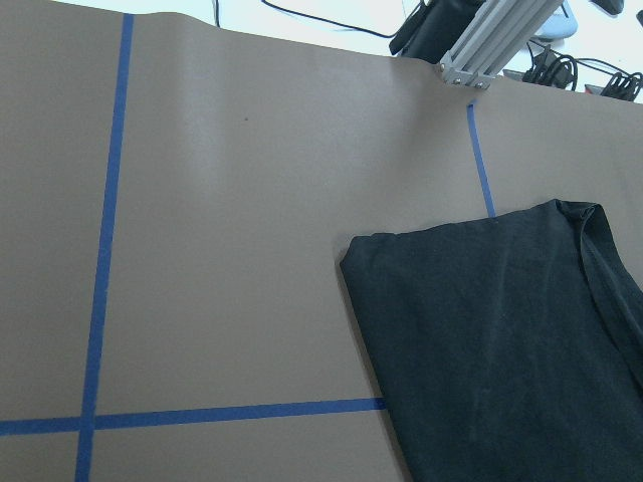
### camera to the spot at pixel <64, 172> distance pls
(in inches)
15.9

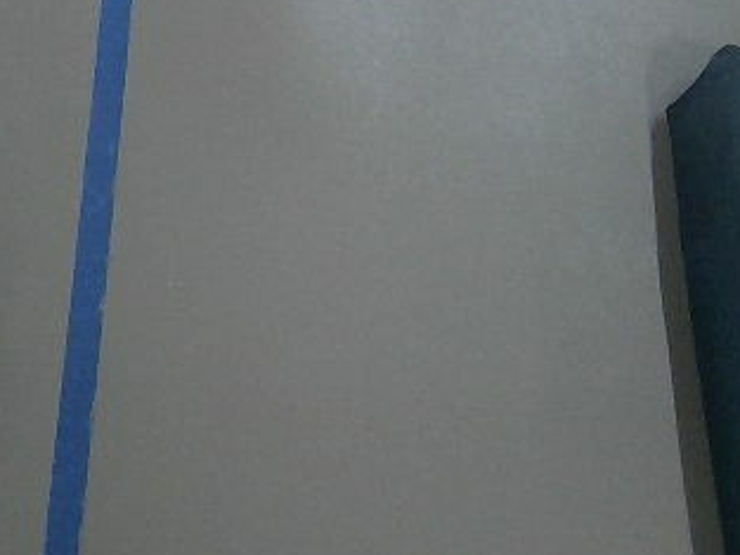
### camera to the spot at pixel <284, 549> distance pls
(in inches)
12.6

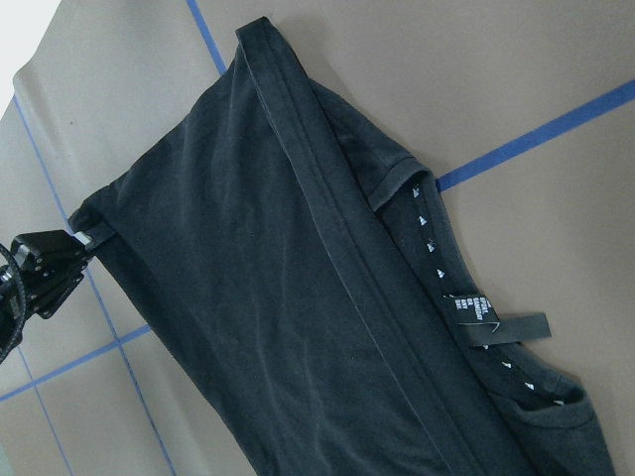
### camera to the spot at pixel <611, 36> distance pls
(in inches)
9.7

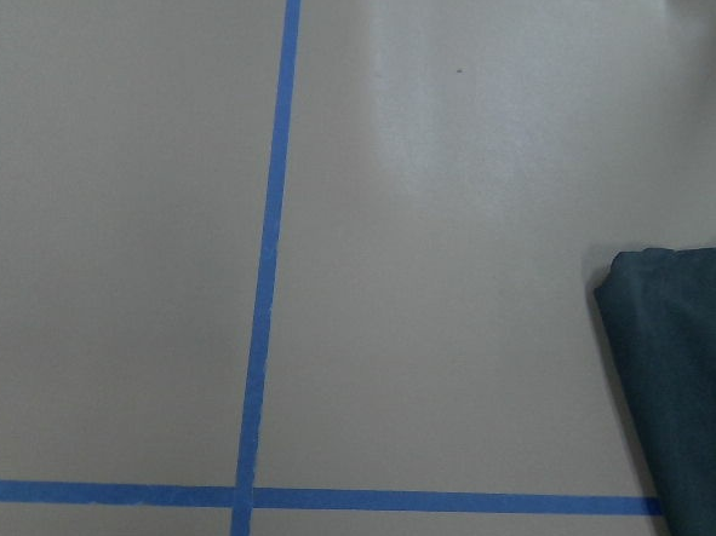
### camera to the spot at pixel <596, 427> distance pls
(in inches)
13.1

